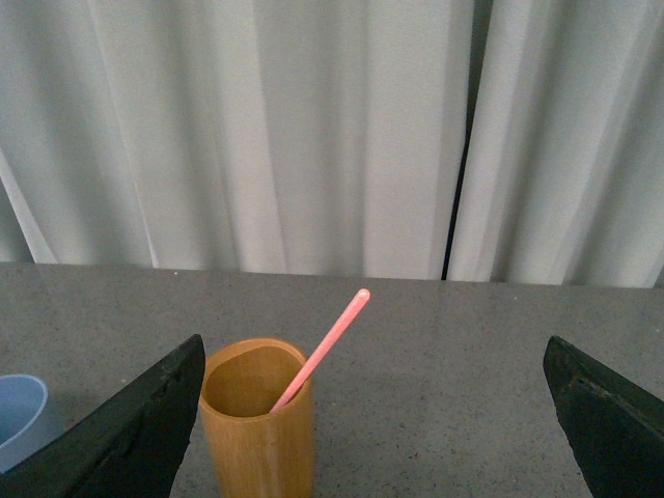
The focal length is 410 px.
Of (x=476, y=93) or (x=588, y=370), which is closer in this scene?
(x=588, y=370)

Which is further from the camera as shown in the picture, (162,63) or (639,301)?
(639,301)

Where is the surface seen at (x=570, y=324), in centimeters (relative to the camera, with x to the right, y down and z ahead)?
(31.7, 9.3, 54.9)

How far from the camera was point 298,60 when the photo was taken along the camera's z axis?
49.1 centimetres

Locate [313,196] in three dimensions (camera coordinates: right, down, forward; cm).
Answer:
(-2.7, -8.3, 59.1)

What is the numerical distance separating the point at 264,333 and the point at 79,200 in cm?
36.6

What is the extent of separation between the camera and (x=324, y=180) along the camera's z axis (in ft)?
1.91

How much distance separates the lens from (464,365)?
48.1cm

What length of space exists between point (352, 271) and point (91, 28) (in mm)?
475

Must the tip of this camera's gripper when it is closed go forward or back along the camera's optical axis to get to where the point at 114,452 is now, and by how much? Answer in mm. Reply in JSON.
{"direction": "back", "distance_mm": 33}

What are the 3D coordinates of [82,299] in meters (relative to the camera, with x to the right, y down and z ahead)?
(-0.364, 0.065, 0.595)

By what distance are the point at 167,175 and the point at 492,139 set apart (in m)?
0.44

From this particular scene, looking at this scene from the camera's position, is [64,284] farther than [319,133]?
Yes

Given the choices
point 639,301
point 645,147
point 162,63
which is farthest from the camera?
point 639,301

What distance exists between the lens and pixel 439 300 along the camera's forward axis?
0.59 metres

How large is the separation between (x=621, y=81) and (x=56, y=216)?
31.29 inches

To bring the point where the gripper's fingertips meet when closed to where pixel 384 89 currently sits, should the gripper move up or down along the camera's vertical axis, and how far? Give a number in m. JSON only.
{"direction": "up", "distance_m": 0.224}

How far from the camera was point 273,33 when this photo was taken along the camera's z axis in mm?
467

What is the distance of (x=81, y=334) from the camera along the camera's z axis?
1.739ft

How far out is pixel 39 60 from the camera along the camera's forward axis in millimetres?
530

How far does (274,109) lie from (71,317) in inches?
15.47

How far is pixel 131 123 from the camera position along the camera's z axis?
0.54 m

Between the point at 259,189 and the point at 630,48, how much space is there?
0.47m

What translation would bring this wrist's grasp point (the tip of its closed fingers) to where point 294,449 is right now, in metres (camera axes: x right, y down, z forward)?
(-0.035, 0.114, 0.187)

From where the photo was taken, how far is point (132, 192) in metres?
0.61

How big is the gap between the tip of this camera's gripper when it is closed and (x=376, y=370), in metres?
0.39

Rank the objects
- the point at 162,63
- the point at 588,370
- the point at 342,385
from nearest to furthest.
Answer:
1. the point at 588,370
2. the point at 342,385
3. the point at 162,63
